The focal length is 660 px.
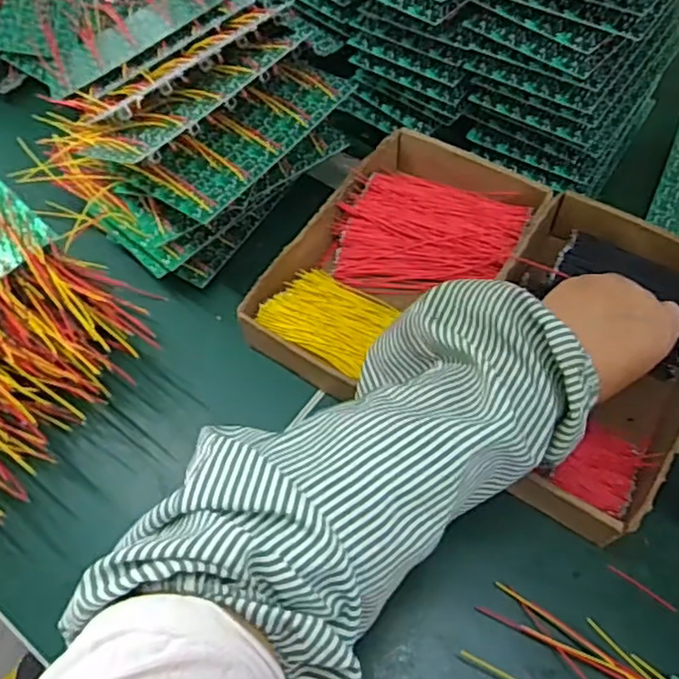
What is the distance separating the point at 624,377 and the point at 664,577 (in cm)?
13.0

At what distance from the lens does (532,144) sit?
53.9cm

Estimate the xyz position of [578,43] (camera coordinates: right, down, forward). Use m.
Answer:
(0.165, -0.206, 0.440)

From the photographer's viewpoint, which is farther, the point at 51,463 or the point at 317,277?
the point at 317,277

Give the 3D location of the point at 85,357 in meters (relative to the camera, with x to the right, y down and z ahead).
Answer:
(-0.180, 0.010, 0.474)

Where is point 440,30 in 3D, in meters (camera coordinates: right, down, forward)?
(0.079, -0.243, 0.500)

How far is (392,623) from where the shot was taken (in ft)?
1.33

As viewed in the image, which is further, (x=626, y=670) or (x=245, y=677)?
(x=626, y=670)

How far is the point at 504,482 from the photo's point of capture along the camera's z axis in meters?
0.33

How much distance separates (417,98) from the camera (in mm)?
552

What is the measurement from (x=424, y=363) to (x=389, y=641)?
6.73 inches

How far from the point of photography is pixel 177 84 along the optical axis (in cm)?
50.3

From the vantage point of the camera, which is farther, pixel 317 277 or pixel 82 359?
pixel 317 277

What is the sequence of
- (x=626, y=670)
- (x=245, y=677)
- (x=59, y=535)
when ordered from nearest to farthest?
(x=245, y=677), (x=626, y=670), (x=59, y=535)

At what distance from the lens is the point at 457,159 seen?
1.853 feet

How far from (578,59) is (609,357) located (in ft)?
0.73

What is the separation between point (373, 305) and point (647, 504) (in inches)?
9.27

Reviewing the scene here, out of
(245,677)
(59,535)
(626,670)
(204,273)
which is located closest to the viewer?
(245,677)

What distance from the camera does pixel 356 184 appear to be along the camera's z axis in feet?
1.79

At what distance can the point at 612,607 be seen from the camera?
0.41 metres

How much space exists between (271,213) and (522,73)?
9.24 inches

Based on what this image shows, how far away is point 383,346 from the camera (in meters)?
0.39

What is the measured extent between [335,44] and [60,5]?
12.55 inches
